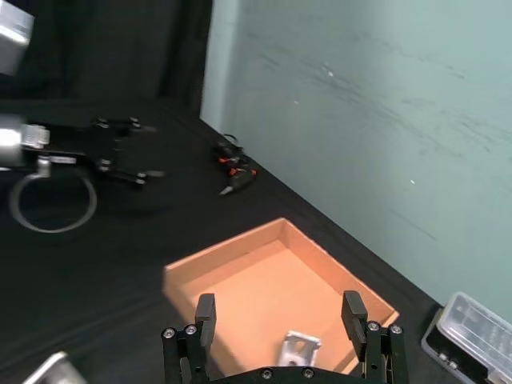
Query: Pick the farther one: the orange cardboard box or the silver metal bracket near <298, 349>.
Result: the orange cardboard box
